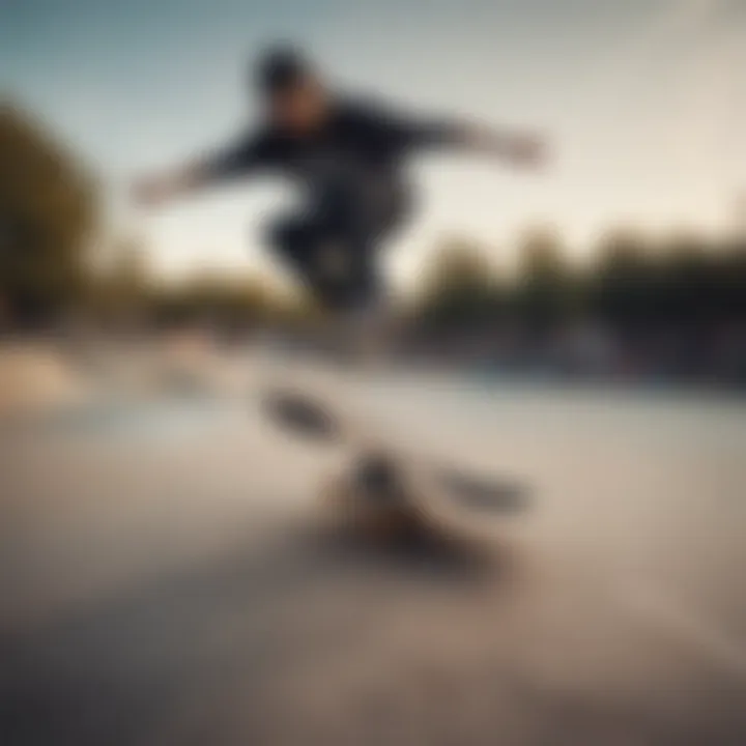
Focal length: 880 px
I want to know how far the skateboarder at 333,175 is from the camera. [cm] I'd estimate 300.9 cm.
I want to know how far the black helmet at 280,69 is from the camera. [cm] I'd estimate 304.5 cm.
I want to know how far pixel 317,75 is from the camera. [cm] I'd estimate 301.7 cm.
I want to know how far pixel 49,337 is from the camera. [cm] I'd estimate 303.2 cm.
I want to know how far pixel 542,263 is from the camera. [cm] I'd estimate 301.2 cm.
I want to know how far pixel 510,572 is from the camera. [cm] I'd estimate 285.1 cm.
